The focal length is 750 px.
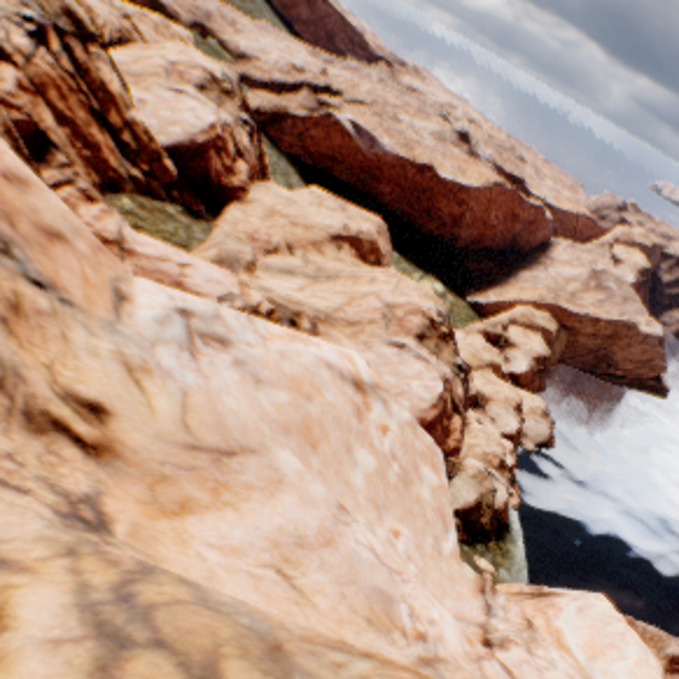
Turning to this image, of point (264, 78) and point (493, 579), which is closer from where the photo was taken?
point (493, 579)

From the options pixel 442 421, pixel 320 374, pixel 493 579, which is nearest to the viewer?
pixel 320 374

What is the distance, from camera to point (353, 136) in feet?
255

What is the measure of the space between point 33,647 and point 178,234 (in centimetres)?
4730

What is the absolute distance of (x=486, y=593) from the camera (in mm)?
14878

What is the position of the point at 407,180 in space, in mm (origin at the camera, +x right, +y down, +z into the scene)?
(7748, -15656, 82009)

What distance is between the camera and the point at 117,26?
220 feet

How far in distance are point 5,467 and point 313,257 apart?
172 feet

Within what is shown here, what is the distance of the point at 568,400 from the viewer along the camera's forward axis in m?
72.9

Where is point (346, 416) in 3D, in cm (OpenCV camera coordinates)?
(21, 154, 1469)

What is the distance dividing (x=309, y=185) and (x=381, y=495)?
63.4 metres

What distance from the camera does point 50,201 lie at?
12397 millimetres

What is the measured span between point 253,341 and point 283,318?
106ft

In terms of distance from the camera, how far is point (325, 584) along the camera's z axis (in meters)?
9.87

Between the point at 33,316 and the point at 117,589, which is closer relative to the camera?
the point at 117,589

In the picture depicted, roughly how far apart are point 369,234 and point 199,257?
64.3 feet

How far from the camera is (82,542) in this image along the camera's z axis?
6.62m

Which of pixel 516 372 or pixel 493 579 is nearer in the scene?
pixel 493 579

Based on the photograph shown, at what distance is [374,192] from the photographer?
83.1m

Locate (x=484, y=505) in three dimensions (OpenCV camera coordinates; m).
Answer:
(9.07, 10.33, 45.08)

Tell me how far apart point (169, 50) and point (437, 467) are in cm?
5553

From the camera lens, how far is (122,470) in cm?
937

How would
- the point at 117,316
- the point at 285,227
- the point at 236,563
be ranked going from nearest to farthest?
1. the point at 236,563
2. the point at 117,316
3. the point at 285,227
